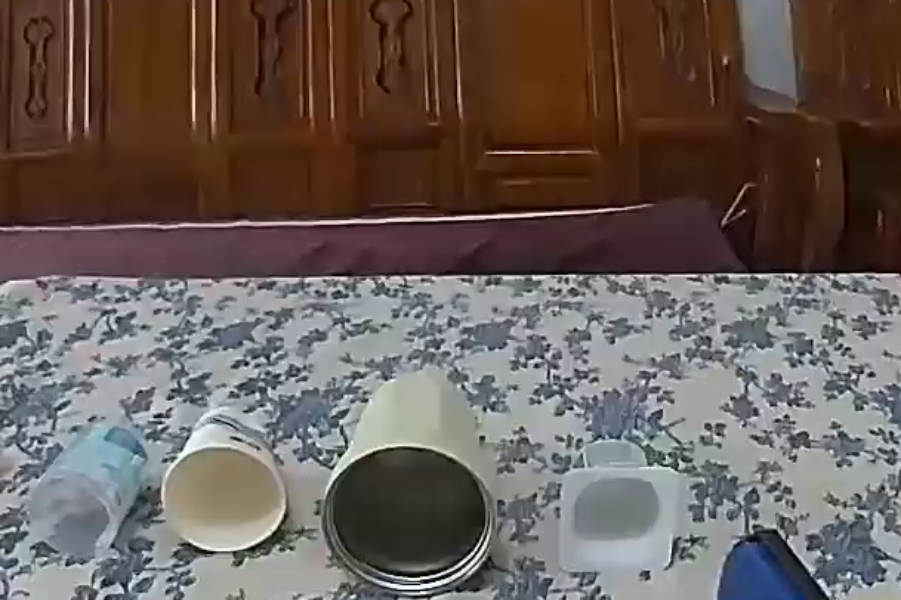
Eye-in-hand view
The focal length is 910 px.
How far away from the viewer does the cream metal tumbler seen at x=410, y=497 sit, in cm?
Somewhere near 48.5cm.
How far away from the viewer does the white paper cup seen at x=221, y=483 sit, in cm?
Somewhere near 51.5cm.
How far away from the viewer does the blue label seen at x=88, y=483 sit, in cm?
Somewhere near 51.4cm.
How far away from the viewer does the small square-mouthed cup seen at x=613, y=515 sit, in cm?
Somewhere near 46.2cm.
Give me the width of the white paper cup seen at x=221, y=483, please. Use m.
Approximately 0.075m.
